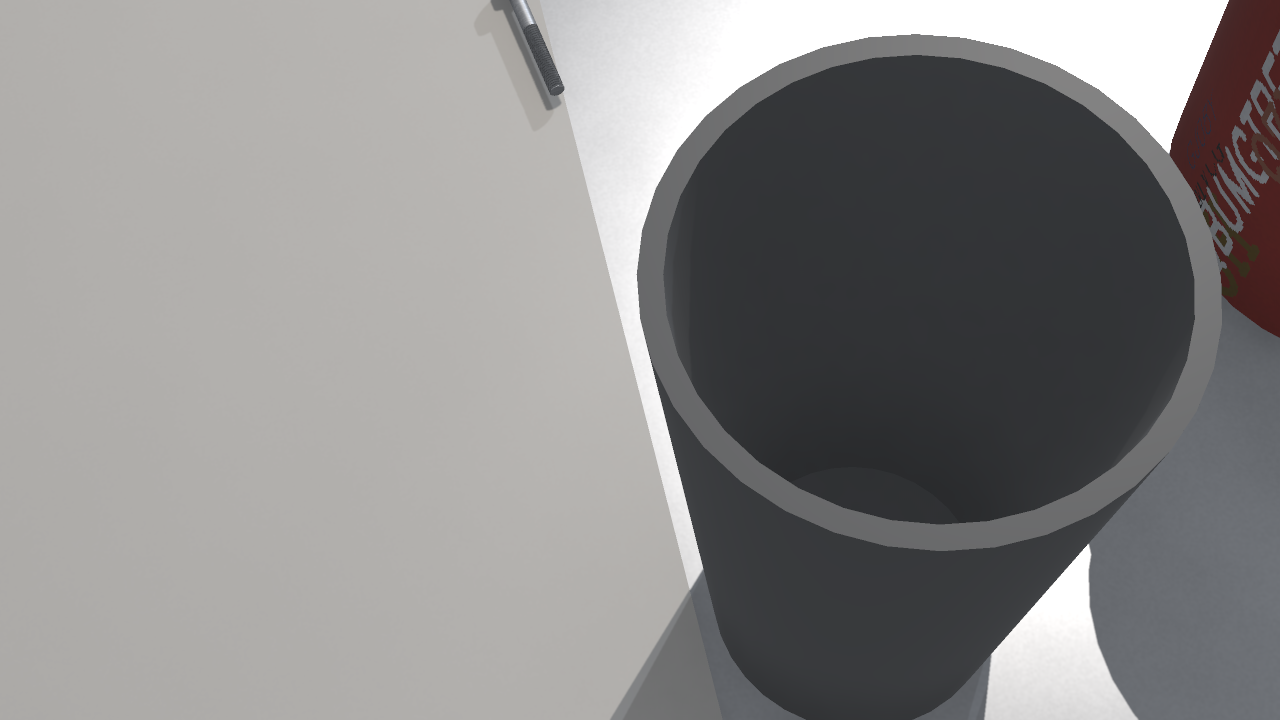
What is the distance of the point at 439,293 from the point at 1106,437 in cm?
13.5

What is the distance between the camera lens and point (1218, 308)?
0.222 metres

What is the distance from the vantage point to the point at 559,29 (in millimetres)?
371

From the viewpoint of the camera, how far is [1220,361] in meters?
0.339

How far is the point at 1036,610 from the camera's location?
321 mm

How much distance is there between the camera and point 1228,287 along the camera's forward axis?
33.5 cm

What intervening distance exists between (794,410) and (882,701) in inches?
1.82

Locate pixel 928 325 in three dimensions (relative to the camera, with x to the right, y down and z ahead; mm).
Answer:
(42, -5, 287)

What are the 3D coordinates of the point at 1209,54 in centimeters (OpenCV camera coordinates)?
(9.3, -5.0, 32.4)

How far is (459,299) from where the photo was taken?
1.138 feet

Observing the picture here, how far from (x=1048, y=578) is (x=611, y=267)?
0.127 m

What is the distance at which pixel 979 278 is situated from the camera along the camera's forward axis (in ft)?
0.895

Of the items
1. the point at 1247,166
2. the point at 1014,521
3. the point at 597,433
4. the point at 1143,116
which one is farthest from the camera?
the point at 1143,116

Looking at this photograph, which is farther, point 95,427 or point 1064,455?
point 95,427

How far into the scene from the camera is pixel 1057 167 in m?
0.245

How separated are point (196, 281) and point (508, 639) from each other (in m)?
0.087

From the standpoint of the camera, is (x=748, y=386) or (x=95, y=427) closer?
(x=748, y=386)
